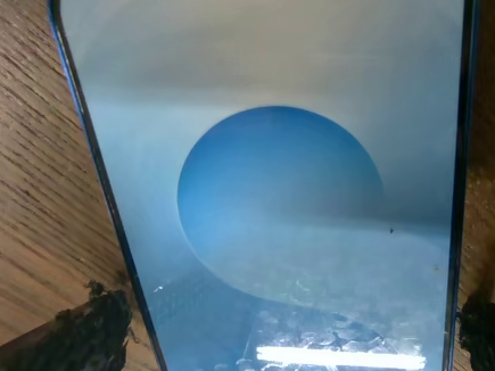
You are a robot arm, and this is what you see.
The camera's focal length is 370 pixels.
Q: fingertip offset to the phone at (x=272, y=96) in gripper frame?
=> left: 0.5 centimetres, up: 5.7 centimetres, forward: 0.3 centimetres
